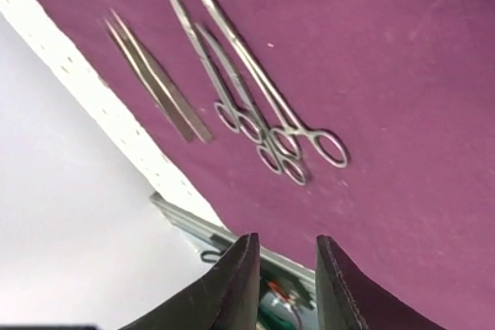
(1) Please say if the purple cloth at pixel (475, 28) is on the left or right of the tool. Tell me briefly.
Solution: Should be right.
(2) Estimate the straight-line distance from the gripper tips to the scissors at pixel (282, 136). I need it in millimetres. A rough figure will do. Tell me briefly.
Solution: Looks like 187 mm.
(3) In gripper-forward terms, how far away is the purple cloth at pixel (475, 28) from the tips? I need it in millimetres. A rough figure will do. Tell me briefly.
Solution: 65 mm.
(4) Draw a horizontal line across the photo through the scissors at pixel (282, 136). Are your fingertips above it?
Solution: No.
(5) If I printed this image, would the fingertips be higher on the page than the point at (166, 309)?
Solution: Yes.
